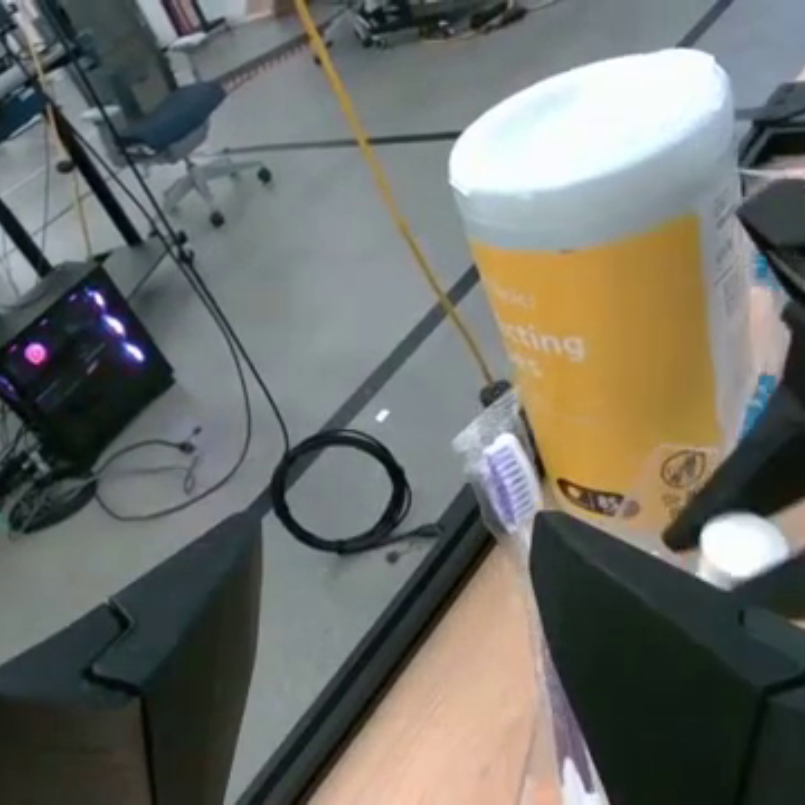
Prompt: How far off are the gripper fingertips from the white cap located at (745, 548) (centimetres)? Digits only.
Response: 14.5

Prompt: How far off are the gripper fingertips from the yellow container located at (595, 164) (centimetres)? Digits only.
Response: 19.3

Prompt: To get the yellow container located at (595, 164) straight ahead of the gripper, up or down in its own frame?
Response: up

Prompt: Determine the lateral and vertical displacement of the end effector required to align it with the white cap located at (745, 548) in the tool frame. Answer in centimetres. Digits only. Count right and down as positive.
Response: (10.8, 5.1)

